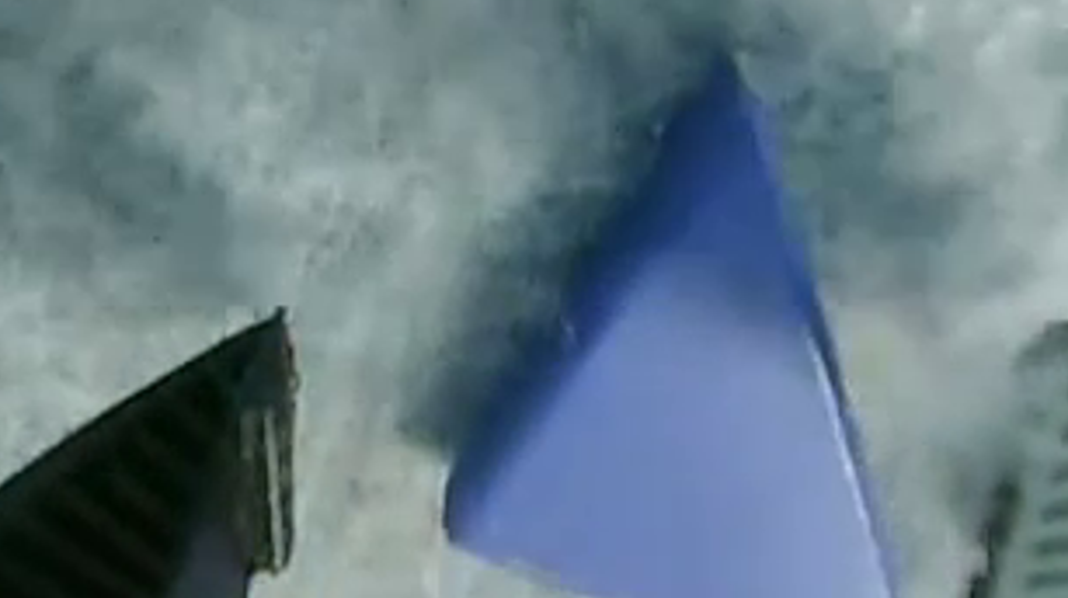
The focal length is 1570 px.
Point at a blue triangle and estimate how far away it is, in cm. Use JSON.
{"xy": [687, 432], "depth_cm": 12.1}
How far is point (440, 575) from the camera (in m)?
0.14
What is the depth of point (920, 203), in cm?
12.2
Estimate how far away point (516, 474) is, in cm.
12.6
